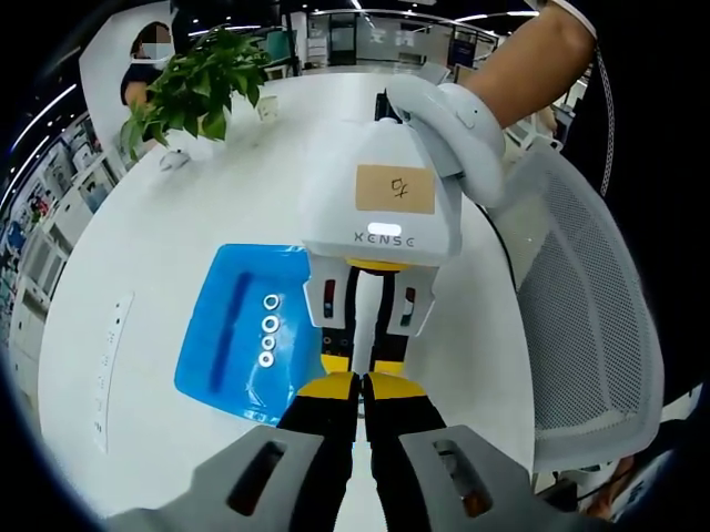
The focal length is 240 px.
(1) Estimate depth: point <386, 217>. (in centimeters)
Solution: roughly 7.4 centimeters
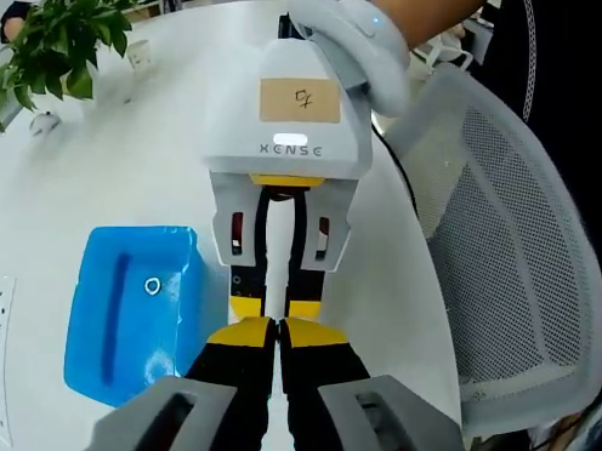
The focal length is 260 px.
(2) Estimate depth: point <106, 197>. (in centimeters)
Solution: roughly 28.2 centimeters
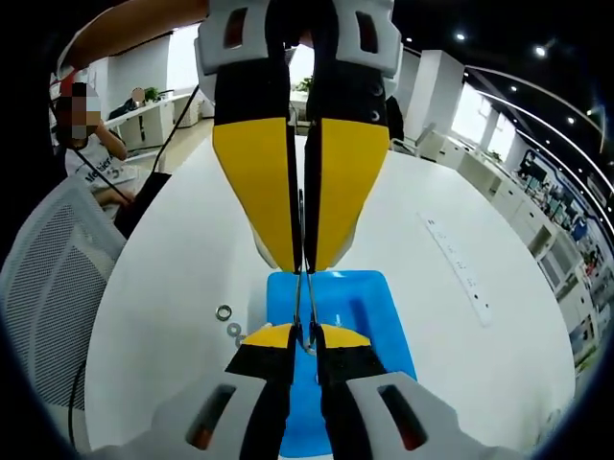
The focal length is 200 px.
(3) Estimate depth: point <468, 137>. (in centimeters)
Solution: roughly 325.6 centimeters
